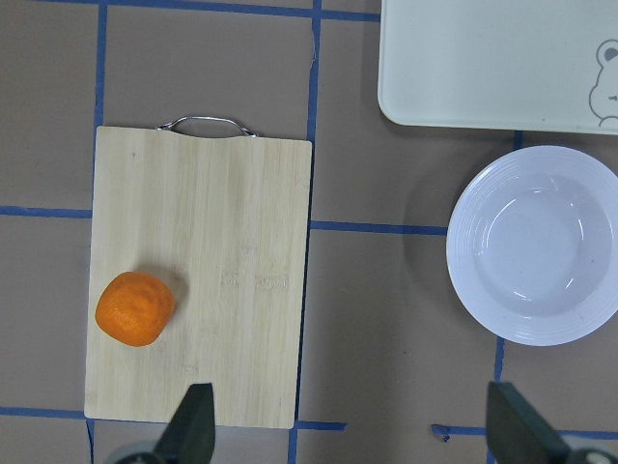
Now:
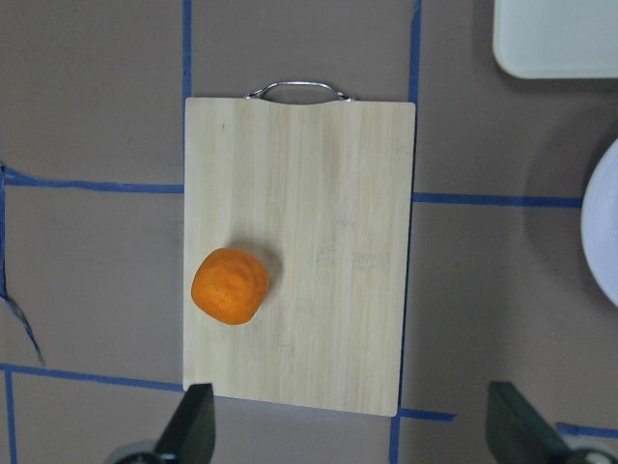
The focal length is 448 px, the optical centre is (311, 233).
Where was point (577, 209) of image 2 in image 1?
[445, 236]
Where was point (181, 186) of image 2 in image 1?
[88, 211]
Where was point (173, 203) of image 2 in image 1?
[80, 227]
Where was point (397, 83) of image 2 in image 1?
[296, 123]
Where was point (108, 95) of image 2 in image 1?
[15, 119]
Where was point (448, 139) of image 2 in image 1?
[340, 175]
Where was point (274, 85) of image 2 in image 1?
[184, 119]
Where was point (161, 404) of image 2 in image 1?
[62, 433]
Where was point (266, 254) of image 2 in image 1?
[172, 277]
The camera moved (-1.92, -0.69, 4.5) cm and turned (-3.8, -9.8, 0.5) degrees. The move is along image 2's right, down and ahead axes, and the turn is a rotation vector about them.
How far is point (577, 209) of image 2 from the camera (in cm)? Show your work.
Match in image 1: (445, 236)
Lens distortion: small
With the camera's turn undone = (445, 236) rotated by (3.8, 9.8, -0.5) degrees = (534, 204)
Disparity in x = 534 - 577 = -43 px
Pixels from centre = 534 - 311 = 223 px
Depth = (focal length · move right - pixels from centre · move ahead) / disparity = (448 · (-1.92) - 223 · 4.5) / (-43) = (-860.16 - 1003.5) / (-43) = -1863.66 / (-43) = 43.3 cm
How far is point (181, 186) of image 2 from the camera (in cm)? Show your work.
Match in image 1: (88, 211)
Lens distortion: small
With the camera's turn undone = (88, 211) rotated by (3.8, 9.8, -0.5) degrees = (176, 185)
Disparity in x = 176 - 181 = -5 px, too small to triangulate
Estimated depth ≈ 50.1 cm
